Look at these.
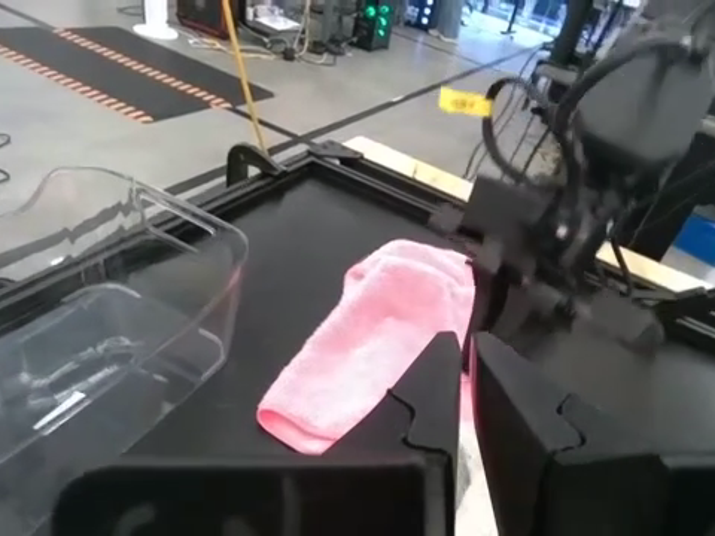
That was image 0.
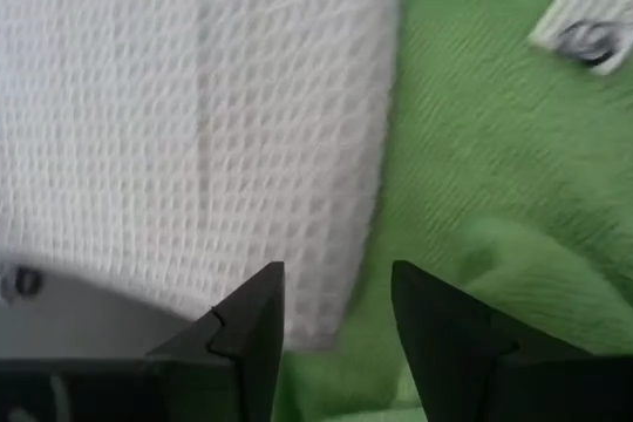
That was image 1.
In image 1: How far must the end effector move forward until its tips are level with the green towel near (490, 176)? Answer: 0.006 meters.
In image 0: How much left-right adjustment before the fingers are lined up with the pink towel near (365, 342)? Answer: Left by 0.060 meters.
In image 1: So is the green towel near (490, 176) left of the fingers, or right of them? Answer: Right.
